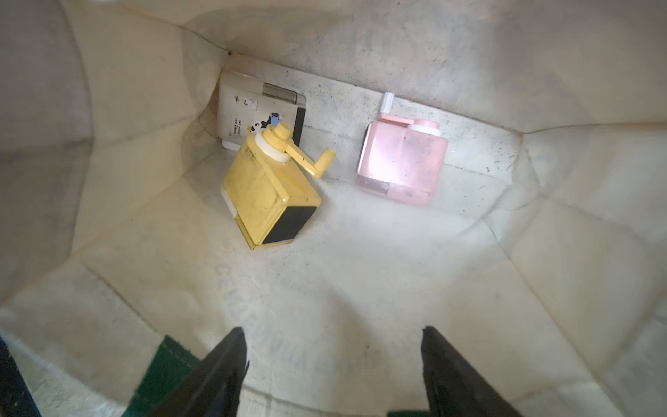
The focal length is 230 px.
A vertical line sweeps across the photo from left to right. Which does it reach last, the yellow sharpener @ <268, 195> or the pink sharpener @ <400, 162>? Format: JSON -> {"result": "the pink sharpener"}
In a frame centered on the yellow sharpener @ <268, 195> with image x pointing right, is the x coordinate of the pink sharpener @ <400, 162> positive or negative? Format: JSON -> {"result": "positive"}
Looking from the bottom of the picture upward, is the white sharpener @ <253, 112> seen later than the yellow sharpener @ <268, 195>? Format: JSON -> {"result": "yes"}
